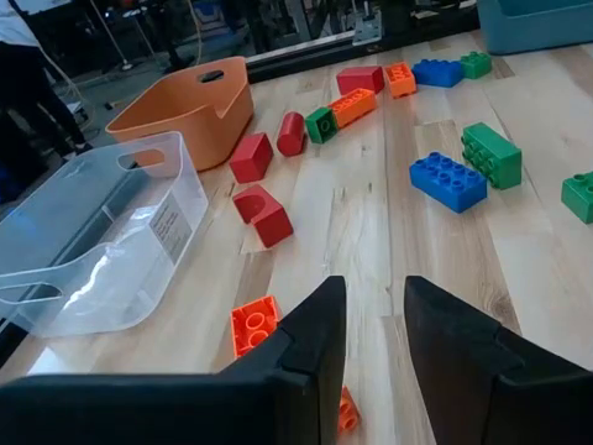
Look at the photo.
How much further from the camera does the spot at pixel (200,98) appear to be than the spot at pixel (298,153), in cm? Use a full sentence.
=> The range offset of the spot at pixel (200,98) beyond the spot at pixel (298,153) is 20.1 centimetres.
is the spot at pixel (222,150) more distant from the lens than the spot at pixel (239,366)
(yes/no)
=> Yes
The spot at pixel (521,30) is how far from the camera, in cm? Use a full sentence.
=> Relative to the camera, the spot at pixel (521,30) sits at a depth of 48.4 centimetres.
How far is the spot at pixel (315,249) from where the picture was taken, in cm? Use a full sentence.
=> The spot at pixel (315,249) lies at roughly 33.3 centimetres from the camera.
